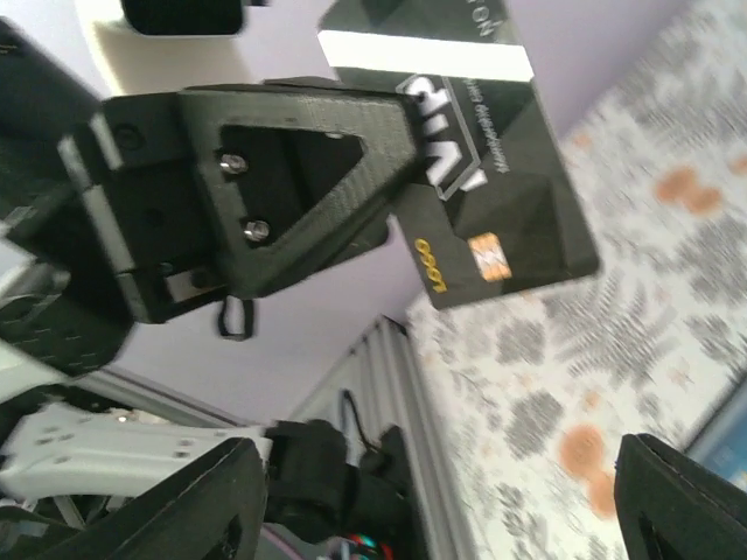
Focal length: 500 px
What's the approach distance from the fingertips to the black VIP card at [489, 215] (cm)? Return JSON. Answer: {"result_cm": 4.4}
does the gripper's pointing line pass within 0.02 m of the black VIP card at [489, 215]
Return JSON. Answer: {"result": false}
